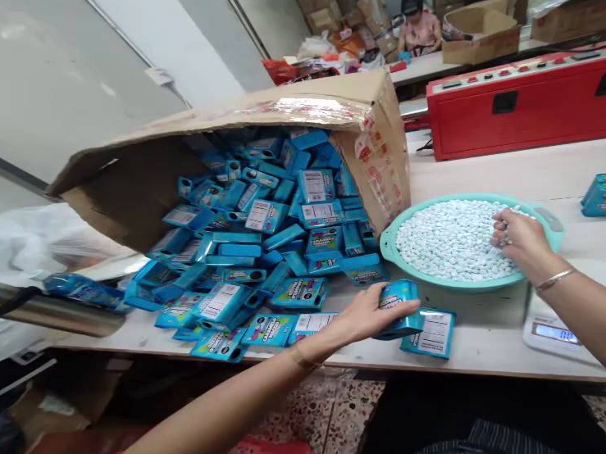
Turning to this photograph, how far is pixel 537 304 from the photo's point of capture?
331 millimetres

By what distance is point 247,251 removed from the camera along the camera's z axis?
613mm

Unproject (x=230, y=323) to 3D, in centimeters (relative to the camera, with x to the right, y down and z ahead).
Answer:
(-14.2, 26.5, 57.9)

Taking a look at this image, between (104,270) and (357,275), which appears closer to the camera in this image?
(357,275)

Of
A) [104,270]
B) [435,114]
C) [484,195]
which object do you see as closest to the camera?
[484,195]

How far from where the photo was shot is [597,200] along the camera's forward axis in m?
0.397

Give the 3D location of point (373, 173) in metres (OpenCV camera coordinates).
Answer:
(0.122, -0.125, 0.445)

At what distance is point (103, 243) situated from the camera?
3.432 feet

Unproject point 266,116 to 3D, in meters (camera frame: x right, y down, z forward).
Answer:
(-0.039, -0.183, 0.373)

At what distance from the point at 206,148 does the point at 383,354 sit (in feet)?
2.861

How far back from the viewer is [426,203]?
1.806 feet

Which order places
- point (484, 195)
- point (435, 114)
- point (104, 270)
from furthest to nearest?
point (104, 270) > point (435, 114) > point (484, 195)

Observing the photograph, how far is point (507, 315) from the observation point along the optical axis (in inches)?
14.11

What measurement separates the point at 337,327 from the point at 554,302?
0.905 ft

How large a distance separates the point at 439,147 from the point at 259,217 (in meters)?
0.647

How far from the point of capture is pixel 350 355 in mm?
448

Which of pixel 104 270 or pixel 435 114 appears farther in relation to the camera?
pixel 104 270

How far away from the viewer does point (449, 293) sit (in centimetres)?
42.7

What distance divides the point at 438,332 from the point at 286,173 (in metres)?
0.583

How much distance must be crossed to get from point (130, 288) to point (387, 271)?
70.1 cm

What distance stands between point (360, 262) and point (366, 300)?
0.169 m

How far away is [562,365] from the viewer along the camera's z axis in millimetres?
268
